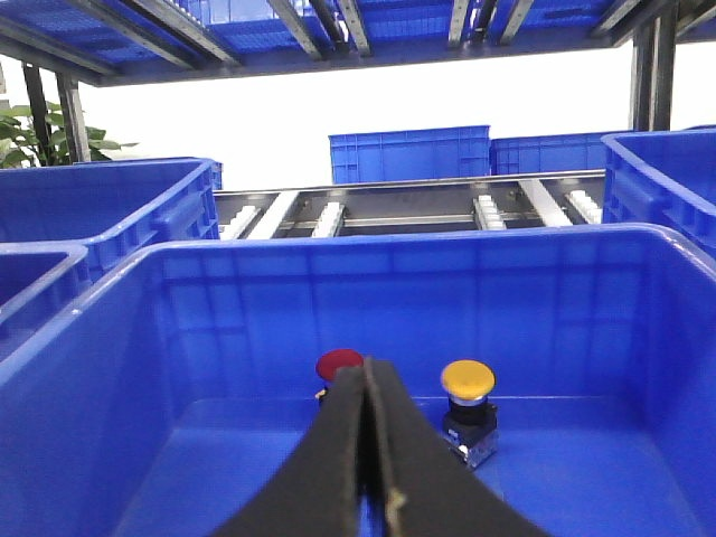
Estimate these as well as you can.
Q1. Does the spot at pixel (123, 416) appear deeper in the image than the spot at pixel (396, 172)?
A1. no

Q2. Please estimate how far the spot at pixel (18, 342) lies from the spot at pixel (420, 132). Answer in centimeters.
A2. 122.9 centimeters

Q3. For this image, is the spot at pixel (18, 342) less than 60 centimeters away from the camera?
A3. yes

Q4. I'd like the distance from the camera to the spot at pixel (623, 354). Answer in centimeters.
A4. 46.7 centimeters

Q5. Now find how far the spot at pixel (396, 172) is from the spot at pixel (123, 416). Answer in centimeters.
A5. 117.4 centimeters

